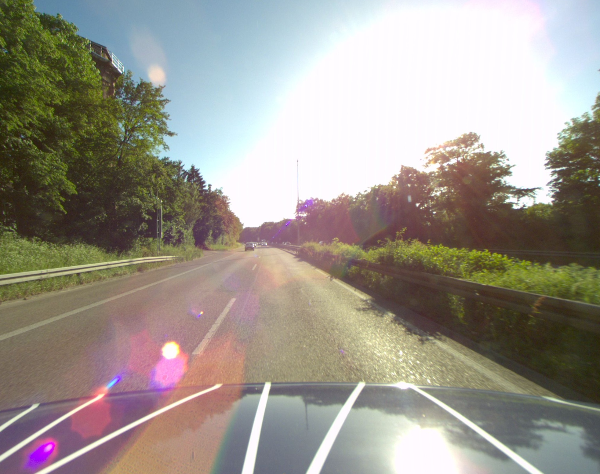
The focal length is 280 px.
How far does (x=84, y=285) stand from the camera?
34.9 feet

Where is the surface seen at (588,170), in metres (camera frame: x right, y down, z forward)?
(17.66, -4.06, 19.67)

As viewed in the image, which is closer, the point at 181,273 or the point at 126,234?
the point at 181,273

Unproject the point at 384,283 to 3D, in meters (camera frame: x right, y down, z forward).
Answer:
(2.58, 1.47, 9.08)

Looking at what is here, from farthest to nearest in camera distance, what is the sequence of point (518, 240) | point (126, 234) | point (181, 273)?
point (518, 240)
point (126, 234)
point (181, 273)

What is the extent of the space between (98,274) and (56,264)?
223 cm

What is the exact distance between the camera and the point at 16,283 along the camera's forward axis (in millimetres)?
7800

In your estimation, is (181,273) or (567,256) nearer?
(181,273)

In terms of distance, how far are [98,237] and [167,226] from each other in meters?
9.27

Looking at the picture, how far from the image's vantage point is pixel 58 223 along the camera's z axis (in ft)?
58.0

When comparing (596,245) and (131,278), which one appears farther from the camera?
(596,245)

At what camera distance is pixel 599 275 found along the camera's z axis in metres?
14.7

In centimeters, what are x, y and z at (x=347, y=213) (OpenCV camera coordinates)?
(948, -487, 6026)

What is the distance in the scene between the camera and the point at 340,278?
38.8ft

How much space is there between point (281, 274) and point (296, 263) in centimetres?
660

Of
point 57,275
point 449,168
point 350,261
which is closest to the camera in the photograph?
point 57,275

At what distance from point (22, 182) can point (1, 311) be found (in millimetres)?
10245

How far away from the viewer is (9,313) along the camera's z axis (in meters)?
6.61

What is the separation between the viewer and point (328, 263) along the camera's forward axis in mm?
16286

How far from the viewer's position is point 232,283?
36.4 ft

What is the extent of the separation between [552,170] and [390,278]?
21345 mm

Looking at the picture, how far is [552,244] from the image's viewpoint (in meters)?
22.8

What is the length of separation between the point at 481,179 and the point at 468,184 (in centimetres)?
152
